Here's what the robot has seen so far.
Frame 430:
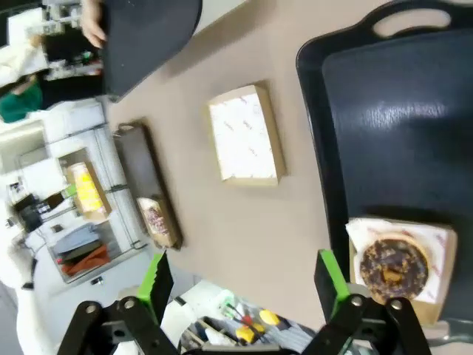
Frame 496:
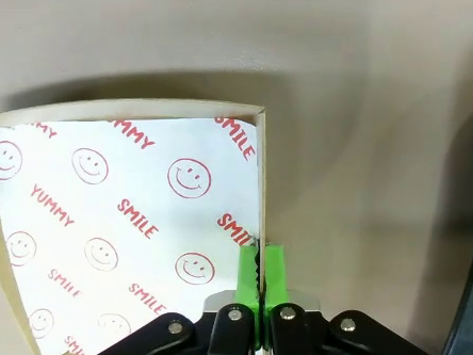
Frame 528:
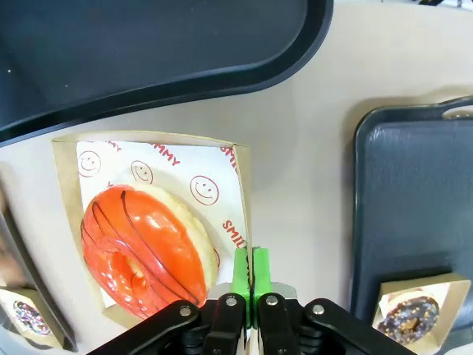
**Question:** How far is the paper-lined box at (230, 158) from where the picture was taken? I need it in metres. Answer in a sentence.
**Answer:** In camera coordinates, the paper-lined box at (230, 158) has a depth of 0.14 m.

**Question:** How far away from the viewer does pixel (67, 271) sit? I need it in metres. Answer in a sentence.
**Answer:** Pixel (67, 271) has a depth from the camera of 0.40 m.

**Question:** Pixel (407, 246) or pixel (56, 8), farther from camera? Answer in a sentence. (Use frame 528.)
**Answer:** Seen from the camera, of pixel (407, 246) and pixel (56, 8) the further one is pixel (407, 246).

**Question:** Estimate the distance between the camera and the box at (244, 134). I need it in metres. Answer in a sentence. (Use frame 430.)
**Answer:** Relative to the camera, the box at (244, 134) sits at a depth of 0.42 m.

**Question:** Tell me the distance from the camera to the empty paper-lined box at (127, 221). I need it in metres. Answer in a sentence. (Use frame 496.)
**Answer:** Seen from the camera, the empty paper-lined box at (127, 221) lies at a depth of 0.16 m.

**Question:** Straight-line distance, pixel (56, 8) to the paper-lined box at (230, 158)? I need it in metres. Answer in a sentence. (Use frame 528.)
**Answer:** distance from pixel (56, 8) to the paper-lined box at (230, 158) is roughly 0.29 m

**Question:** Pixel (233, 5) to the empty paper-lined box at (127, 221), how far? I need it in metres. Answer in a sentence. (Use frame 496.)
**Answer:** The straight-line distance between pixel (233, 5) and the empty paper-lined box at (127, 221) is 0.10 m.

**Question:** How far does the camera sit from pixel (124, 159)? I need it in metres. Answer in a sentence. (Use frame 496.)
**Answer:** Pixel (124, 159) sits 0.15 m from the camera.

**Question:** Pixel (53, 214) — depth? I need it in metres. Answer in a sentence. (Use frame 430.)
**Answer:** The distance from the camera to pixel (53, 214) is 3.29 m.

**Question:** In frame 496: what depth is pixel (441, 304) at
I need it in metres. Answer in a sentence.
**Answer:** Pixel (441, 304) has a depth from the camera of 0.16 m.

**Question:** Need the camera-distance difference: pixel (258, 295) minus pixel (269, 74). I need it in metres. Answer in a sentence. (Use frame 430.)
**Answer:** The additional distance from the camera to pixel (258, 295), beyond pixel (269, 74), is 0.23 m.

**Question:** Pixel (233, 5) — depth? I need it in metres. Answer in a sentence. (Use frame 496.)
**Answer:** Measured from the camera, pixel (233, 5) is 0.12 m away.

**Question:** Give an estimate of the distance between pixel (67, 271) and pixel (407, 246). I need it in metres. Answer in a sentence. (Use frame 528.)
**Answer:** The 3D distance between pixel (67, 271) and pixel (407, 246) comes to 0.48 m.

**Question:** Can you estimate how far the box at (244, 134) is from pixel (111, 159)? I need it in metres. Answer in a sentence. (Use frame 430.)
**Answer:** The box at (244, 134) lies at a distance from pixel (111, 159) of about 4.05 m.

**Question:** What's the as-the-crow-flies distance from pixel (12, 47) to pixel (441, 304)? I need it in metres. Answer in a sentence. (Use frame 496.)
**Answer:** The Euclidean distance from pixel (12, 47) to pixel (441, 304) measures 0.22 m.

